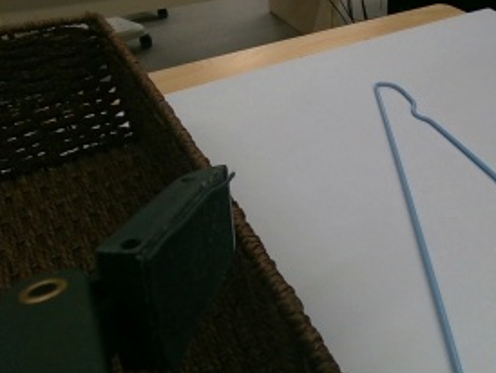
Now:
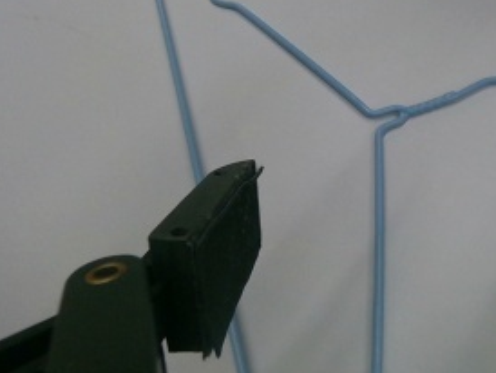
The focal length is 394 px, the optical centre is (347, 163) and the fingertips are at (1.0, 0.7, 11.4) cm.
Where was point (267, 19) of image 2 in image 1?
[447, 131]
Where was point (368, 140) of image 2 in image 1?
out of view
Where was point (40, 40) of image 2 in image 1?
[313, 115]
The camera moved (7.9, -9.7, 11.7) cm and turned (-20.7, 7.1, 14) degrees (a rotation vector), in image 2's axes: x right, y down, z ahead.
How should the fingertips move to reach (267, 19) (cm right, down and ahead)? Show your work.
Same point in image 1: (447, 131)
Lens distortion: small
Corrected for the turn = (447, 131) rotated by (20.7, -7.1, -14) degrees = (374, -40)
Parallax in x = 374 - 267 = 107 px
Pixels from centre = 374 - 347 = 27 px
Depth = (focal length * move right - pixels from centre * move ahead) / parallax = (394 * 7.9 - 27 * 11.7) / 107 = (3112.6 - 315.9) / 107 = 2796.7 / 107 = 26.1 cm
Right of the camera = (x - centre x) * depth / focal length = (267 - 347) * 26.1 / 394 = -5.3 cm
Down from the camera = (y - centre y) * depth / focal length = (19 - 163) * 26.1 / 394 = -9.5 cm
Offset = (right, down, depth) - fingertips = (-5.3, -9.5, 26.1) - (1.0, 0.7, 11.4) = (-6.3, -10.2, 14.7) cm
Between the fingers? no
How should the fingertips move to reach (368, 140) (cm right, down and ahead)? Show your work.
Same point in image 1: out of view, so can't triangulate
Depth by eye ≈ 21.1 cm
Right of the camera = (x - centre x) * depth / focal length = (368 - 347) * 21.1 / 394 = 1.1 cm
Down from the camera = (y - centre y) * depth / focal length = (140 - 163) * 21.1 / 394 = -1.2 cm
Offset = (right, down, depth) - fingertips = (1.1, -1.2, 21.1) - (1.0, 0.7, 11.4) = (0.1, -1.9, 9.7) cm
Between the fingers? no
